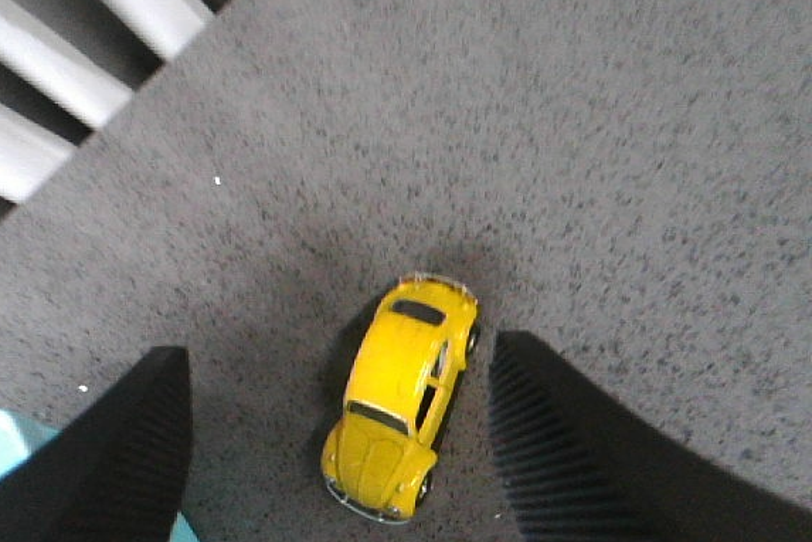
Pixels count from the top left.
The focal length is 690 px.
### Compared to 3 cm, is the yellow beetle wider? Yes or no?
Yes

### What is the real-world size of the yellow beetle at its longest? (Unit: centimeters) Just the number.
12.0

